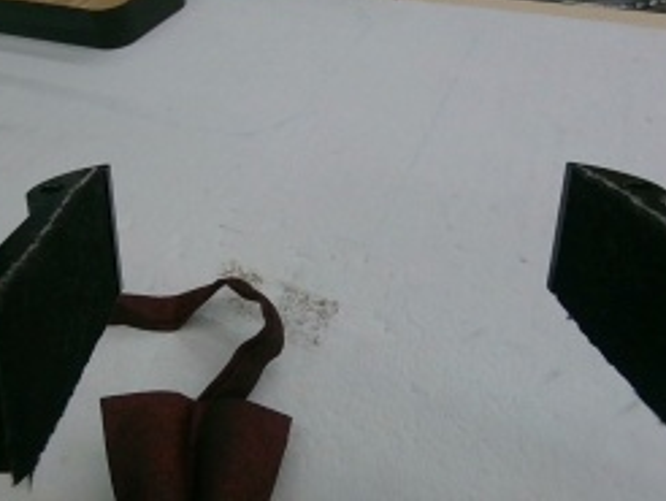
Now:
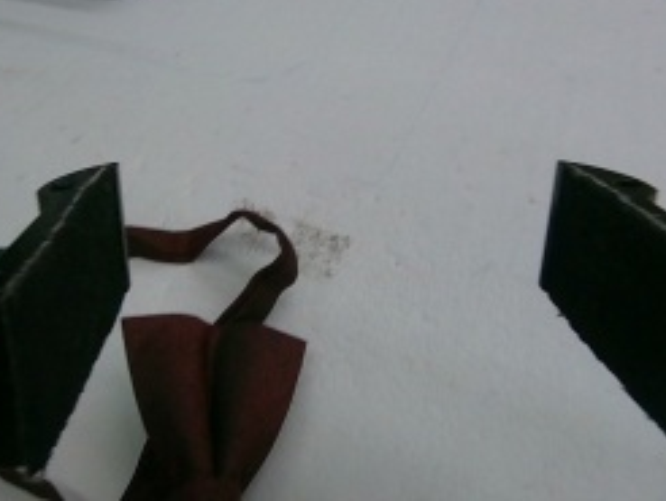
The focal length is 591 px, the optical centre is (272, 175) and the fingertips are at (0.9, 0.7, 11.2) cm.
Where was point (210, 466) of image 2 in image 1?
out of view
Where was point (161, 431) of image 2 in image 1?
out of view
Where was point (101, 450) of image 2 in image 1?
out of view
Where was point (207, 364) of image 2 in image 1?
[188, 445]
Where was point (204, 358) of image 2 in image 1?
[185, 439]
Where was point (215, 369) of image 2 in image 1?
[196, 451]
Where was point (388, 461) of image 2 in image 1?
out of view
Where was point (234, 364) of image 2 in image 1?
[216, 445]
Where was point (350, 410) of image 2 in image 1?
[337, 491]
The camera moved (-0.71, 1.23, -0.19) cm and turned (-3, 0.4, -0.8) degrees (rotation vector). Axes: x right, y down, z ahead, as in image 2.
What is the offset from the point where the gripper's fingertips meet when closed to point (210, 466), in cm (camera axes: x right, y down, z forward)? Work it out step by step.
Match in image 1: out of view, so can't triangulate
Estimated depth ≈ 15.2 cm
Right of the camera = (x − centre x) × depth / focal length = (210 − 272) × 15.2 / 591 = -1.6 cm
Down from the camera = (y − centre y) × depth / focal length = (466 − 175) × 15.2 / 591 = 7.5 cm
Offset = (right, down, depth) − fingertips = (-1.6, 7.5, 15.2) − (0.9, 0.7, 11.2) = (-2.5, 6.8, 4.0) cm
Between the fingers? no
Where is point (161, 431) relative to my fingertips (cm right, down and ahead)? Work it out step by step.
Match in image 1: out of view, so can't triangulate
Estimated depth ≈ 15.5 cm
Right of the camera = (x − centre x) × depth / focal length = (161 − 272) × 15.5 / 591 = -2.9 cm
Down from the camera = (y − centre y) × depth / focal length = (431 − 175) × 15.5 / 591 = 6.7 cm
Offset = (right, down, depth) − fingertips = (-2.9, 6.7, 15.5) − (0.9, 0.7, 11.2) = (-3.8, 6.0, 4.3) cm
Between the fingers? no
